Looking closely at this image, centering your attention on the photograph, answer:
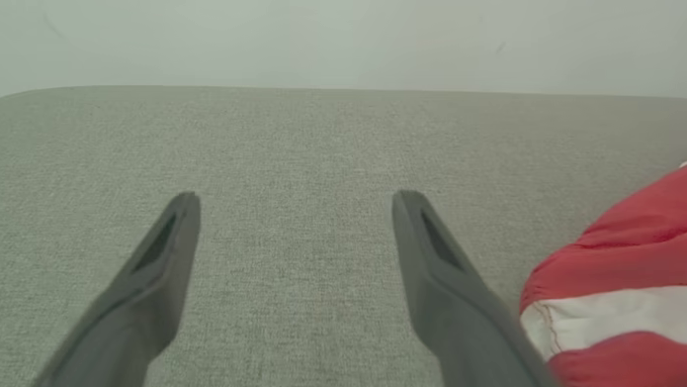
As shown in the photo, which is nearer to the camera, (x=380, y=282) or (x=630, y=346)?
(x=630, y=346)

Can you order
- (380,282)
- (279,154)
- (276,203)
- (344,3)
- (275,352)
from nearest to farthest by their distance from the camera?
(275,352)
(380,282)
(276,203)
(279,154)
(344,3)

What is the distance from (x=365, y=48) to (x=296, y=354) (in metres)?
0.512

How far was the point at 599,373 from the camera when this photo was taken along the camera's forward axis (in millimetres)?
185

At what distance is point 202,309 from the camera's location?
0.746 ft

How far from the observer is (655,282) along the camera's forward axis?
0.219m

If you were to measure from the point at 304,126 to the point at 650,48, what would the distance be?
54.7 centimetres

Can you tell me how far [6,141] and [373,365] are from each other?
346 millimetres

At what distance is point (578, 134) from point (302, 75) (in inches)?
14.53

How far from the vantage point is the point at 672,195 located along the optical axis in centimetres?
25.3

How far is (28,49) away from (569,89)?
2.467ft

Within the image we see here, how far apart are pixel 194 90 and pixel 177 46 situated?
0.209 metres

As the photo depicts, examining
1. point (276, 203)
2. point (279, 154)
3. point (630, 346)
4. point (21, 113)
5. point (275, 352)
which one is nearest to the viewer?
point (630, 346)

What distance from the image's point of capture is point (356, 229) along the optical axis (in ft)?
0.917

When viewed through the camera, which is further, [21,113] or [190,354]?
[21,113]

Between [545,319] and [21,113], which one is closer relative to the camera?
[545,319]

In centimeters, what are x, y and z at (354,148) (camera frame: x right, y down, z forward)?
(0.7, -3.3, 35.8)

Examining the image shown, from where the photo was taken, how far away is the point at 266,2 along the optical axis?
1.994 feet

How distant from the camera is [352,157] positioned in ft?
1.137

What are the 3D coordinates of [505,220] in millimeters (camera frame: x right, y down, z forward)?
(96, 16, 297)

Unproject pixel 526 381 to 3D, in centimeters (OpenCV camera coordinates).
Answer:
(2.4, 2.5, 6.7)

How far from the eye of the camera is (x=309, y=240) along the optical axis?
0.885 feet

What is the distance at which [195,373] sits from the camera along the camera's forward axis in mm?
202
